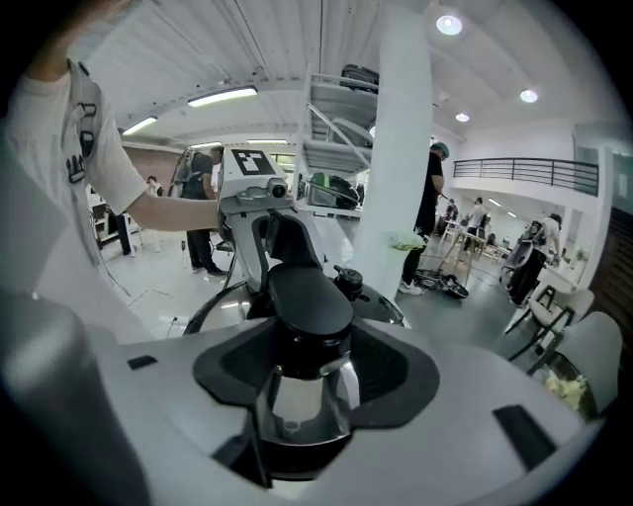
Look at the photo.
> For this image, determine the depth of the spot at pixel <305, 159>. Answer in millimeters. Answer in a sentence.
Measured from the camera, the spot at pixel <305, 159> is 1357 millimeters away.
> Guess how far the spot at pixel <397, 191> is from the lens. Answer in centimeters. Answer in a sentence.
In this image, the depth of the spot at pixel <397, 191> is roughly 67 centimeters.
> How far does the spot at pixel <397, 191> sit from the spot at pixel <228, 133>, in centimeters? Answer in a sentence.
The actual distance between the spot at pixel <228, 133> and the spot at pixel <397, 191> is close to 513 centimeters.
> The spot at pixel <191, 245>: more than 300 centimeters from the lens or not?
No
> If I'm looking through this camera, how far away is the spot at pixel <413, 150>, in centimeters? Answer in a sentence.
The spot at pixel <413, 150> lies at roughly 58 centimeters from the camera.
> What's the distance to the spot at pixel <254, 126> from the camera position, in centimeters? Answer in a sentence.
The spot at pixel <254, 126> sits 337 centimeters from the camera.
